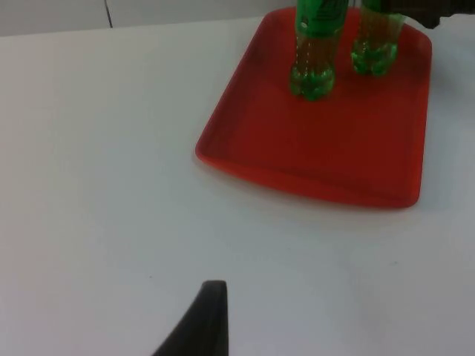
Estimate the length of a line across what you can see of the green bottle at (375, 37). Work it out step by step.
Real size ≈ 5.4 cm
Edges: (357, 34), (397, 42)
Apparent size = √((397 - 357)² + (42 - 34)²) = 41 px
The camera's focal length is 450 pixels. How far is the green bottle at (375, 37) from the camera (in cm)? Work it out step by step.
Depth = focal length × real size / apparent size = 450 × 5.4 / 41 = 59.3 cm
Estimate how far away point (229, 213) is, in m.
0.492
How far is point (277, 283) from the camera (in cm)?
43.9
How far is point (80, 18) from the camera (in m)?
0.698
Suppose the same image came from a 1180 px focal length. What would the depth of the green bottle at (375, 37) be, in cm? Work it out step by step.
Depth = focal length × real size / apparent size = 1180 × 5.4 / 41 = 155.4 cm
